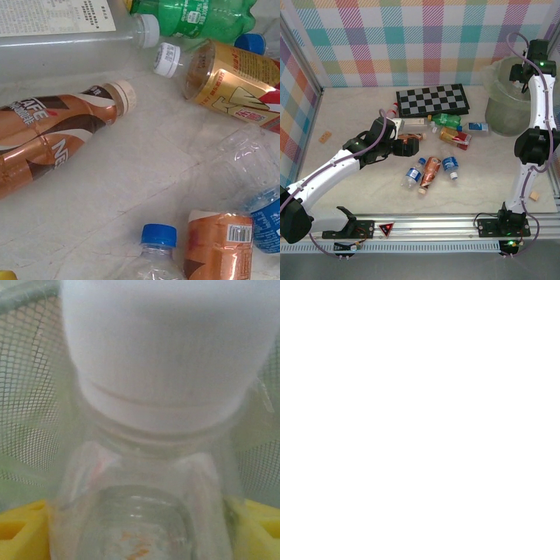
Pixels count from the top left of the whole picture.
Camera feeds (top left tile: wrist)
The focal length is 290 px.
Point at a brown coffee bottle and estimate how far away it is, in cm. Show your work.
Location: (26, 143)
Opposite edges: (24, 99), (50, 169)
Span in pixels = sqrt((50 - 24)**2 + (169 - 99)**2) = 75 px
Actual span ~ 5.4 cm
Distance = focal length * actual span / span in pixels = 290 * 5.4 / 75 = 20.9 cm
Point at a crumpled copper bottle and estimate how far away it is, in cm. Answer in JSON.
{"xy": [219, 275], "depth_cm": 22.9}
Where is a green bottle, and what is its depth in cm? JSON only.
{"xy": [197, 14], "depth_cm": 29.0}
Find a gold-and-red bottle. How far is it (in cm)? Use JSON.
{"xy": [255, 88], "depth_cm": 28.1}
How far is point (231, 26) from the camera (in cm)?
31.9
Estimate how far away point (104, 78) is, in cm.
29.1
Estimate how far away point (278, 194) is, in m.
0.267
